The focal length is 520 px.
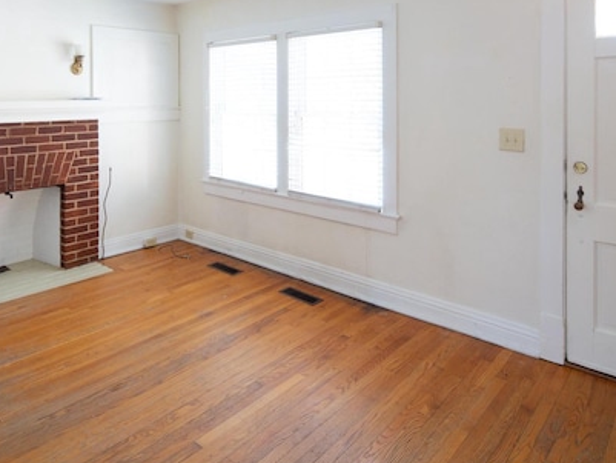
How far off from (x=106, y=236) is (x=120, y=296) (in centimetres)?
107

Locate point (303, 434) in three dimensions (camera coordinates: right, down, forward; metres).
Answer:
(-0.03, 0.88, 2.34)

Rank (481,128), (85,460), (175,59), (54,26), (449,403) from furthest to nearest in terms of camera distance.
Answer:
(175,59) → (54,26) → (481,128) → (449,403) → (85,460)

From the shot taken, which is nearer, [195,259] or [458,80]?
[458,80]

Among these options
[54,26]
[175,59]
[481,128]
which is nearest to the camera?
[481,128]

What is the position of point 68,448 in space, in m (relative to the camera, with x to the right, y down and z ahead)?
(-1.01, 0.91, 2.19)

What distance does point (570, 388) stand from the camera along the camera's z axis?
2745 mm

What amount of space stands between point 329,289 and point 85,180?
2315 millimetres

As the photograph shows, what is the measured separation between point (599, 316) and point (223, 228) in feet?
10.2

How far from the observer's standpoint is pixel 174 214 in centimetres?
528

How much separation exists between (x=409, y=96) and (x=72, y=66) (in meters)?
2.82

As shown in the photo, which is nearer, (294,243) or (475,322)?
(475,322)

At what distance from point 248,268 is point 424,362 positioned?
196cm

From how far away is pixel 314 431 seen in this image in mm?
2361

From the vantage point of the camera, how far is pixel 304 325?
343cm

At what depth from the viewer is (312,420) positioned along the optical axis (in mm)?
2440

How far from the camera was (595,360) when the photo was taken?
114 inches

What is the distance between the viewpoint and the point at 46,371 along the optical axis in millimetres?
2773

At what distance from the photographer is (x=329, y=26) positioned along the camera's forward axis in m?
3.66

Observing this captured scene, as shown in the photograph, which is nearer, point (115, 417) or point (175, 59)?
point (115, 417)

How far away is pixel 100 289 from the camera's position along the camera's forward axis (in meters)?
3.95

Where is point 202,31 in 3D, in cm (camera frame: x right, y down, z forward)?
(-100, -188, 471)

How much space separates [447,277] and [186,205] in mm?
2868
